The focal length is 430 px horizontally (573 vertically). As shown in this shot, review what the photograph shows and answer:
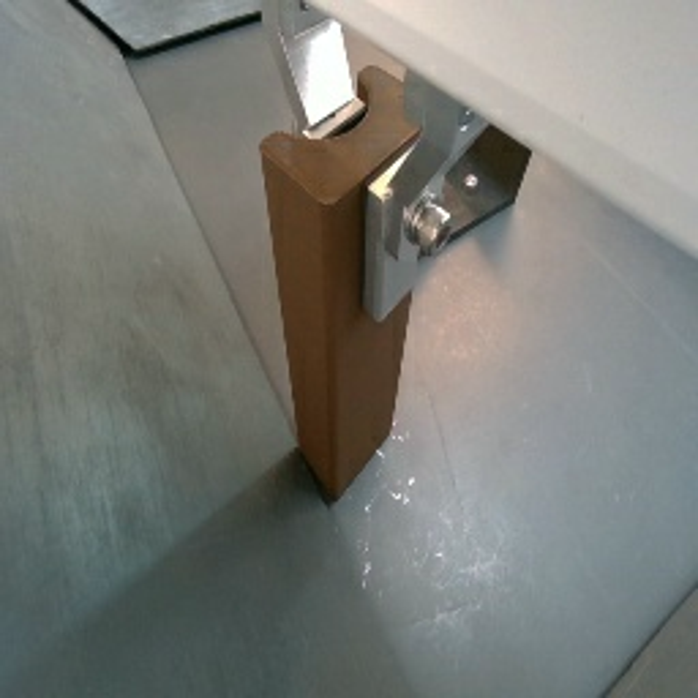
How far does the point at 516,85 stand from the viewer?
0.067 meters

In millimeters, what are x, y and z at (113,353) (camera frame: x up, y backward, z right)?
(-1, -178, -96)

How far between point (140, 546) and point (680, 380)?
1.019 ft

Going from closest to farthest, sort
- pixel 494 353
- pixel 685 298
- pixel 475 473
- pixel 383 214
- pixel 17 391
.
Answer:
1. pixel 383 214
2. pixel 17 391
3. pixel 475 473
4. pixel 494 353
5. pixel 685 298

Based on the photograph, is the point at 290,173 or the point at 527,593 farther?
the point at 527,593

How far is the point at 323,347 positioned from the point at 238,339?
4.27 inches

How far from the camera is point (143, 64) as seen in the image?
1.316 ft

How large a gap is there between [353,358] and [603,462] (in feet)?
0.558

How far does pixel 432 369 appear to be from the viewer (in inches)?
10.43

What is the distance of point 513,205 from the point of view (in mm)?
332

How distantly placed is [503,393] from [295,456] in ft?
0.425

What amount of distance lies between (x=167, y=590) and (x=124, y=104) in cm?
30.2

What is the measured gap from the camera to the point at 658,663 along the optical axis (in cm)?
18.7

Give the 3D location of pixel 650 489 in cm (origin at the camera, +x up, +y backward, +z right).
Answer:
(-5.9, -23.5, 17.3)

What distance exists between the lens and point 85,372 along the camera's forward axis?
0.537 feet

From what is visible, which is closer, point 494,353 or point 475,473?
point 475,473

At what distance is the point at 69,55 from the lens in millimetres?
316

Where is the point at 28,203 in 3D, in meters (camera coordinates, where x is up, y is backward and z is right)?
(0.051, -0.196, -0.146)

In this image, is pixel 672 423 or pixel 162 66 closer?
pixel 672 423

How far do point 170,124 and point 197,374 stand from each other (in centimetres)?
23.3

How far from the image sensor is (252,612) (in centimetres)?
15.3

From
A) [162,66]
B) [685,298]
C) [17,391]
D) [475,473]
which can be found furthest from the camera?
[162,66]

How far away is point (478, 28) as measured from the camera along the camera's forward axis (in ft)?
0.228
